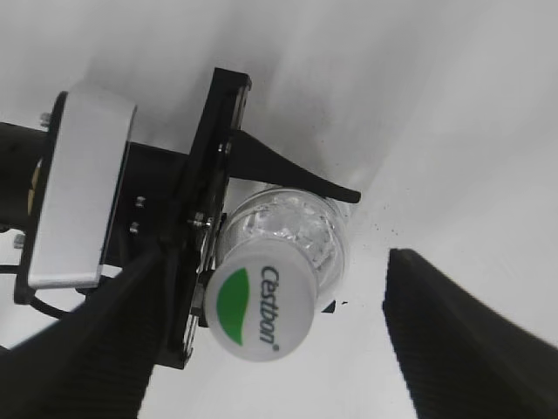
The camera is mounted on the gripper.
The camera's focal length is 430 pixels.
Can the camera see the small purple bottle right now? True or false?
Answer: false
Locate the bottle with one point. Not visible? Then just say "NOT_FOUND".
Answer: (292,231)
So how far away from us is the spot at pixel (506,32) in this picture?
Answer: The spot at pixel (506,32) sits about 246 mm away.
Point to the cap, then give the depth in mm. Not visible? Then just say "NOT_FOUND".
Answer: (260,306), 113 mm
